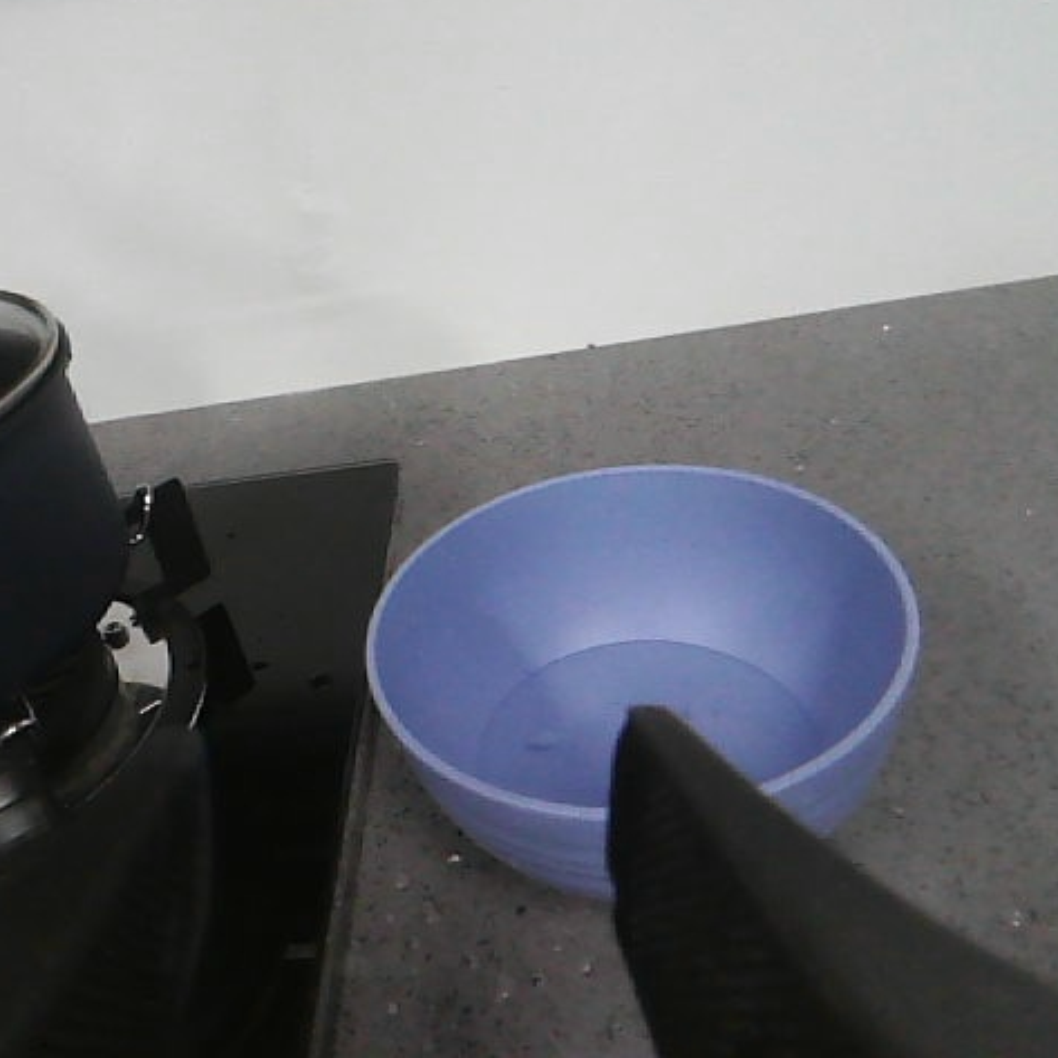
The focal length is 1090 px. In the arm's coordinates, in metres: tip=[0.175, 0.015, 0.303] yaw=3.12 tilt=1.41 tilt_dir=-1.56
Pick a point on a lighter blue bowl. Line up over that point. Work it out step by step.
Lighter blue bowl: pixel (721, 598)
Spot straight below the gripper: below the image
Error right in the image ~ 0.077 m
Error up in the image ~ 0.215 m
Image right, in the arm's axes = (cos(yaw), sin(yaw)) = (cos(3.12), sin(3.12)) = (-1.000, 0.022)
Image up, in the arm's axes = (-sin(yaw), cos(yaw)) = (-0.022, -1.000)
Move = error right * image right + error up * image up = 0.077 * (-1.000, 0.022) + 0.215 * (-0.022, -1.000) = (-0.082, -0.213) m
New position = tip + move = (0.175, 0.015) + (-0.082, -0.213) = (0.093, -0.198) m
Length of the move = sqrt((-0.082)**2 + (-0.213)**2) = 0.228 m
Lined up already (within 0.02 m)? 0.228 >= 0.02, so no
